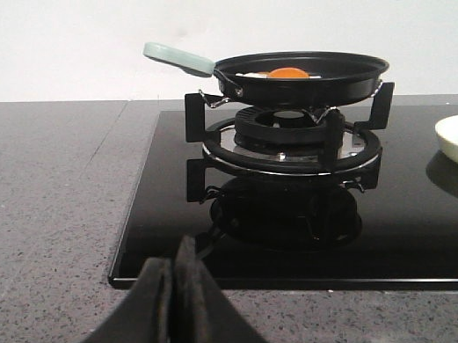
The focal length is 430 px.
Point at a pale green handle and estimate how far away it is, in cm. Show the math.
Location: (177, 59)
Endpoints: (143, 48), (213, 70)
Span in pixels = √((213 - 143)² + (70 - 48)²) = 73 px
True span ≈ 6.2 cm
Distance from the camera = focal length × true span / span in pixels = 430 × 6.2 / 73 = 36.5 cm
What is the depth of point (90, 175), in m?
0.42
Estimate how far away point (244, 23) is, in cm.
66.1
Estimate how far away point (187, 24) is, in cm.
66.5
